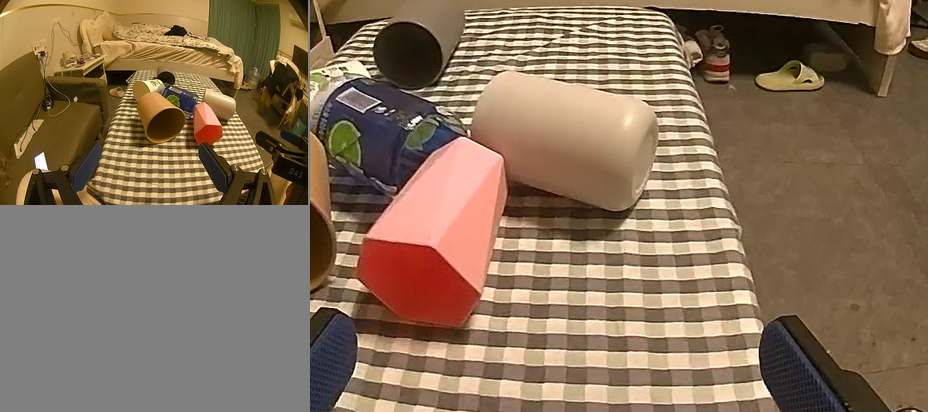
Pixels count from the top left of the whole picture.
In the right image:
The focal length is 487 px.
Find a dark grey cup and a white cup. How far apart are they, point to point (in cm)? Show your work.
Dark grey cup: pixel (415, 43), depth: about 42.9 cm
White cup: pixel (568, 138), depth: about 27.0 cm
Offset in the image plane: about 17.2 cm
Depth offset = 42.9 - 27.0 = 15.9 cm
Straight-line distance = sqrt(offset in the image plane^2 + depth offset^2) = sqrt(17.2^2 + 15.9^2) = 23.4 cm
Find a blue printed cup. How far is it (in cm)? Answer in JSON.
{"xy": [380, 134], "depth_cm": 27.6}
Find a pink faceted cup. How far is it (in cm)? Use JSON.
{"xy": [435, 240], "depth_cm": 20.7}
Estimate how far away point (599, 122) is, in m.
0.268
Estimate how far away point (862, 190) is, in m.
1.025
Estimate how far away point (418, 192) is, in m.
0.234
